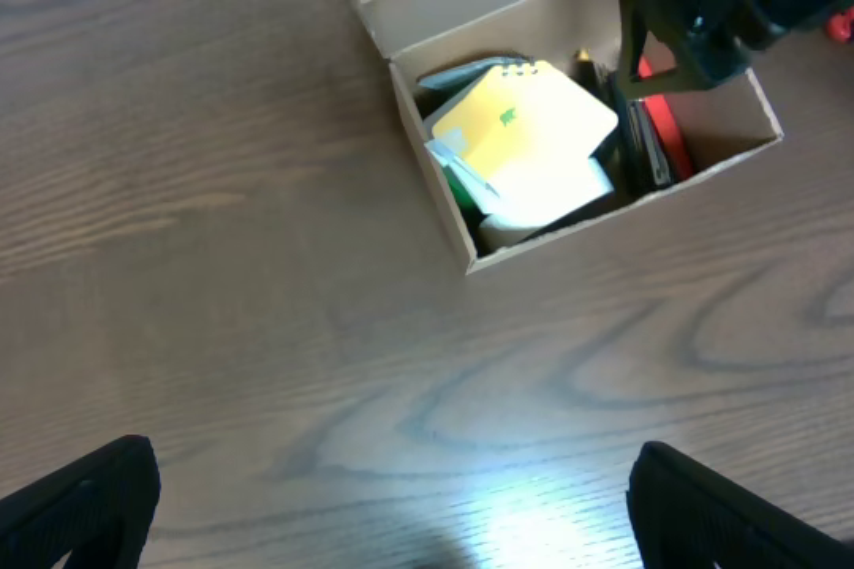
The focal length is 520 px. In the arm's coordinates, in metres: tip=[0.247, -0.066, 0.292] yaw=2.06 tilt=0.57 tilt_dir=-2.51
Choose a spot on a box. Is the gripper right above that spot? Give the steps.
Box: pixel (434, 33)
Going straight down, the gripper lands at: (422, 371)
Error right in the image: about 0.010 m
Error up in the image: about 0.211 m
Image right, in the arm's axes = (cos(yaw), sin(yaw)) = (cos(2.06), sin(2.06)) = (-0.470, 0.883)
Image up, in the arm's axes = (-sin(yaw), cos(yaw)) = (-0.883, -0.470)
Move = error right * image right + error up * image up = 0.010 * (-0.470, 0.883) + 0.211 * (-0.883, -0.470) = (-0.191, -0.090) m
Target = tip + move = (0.247, -0.066) + (-0.191, -0.090) = (0.056, -0.156) m
Length of the move = sqrt((-0.191)^2 + (-0.090)^2) = 0.211 m
Lined up (within 0.02 m)? 0.211 >= 0.02, so no
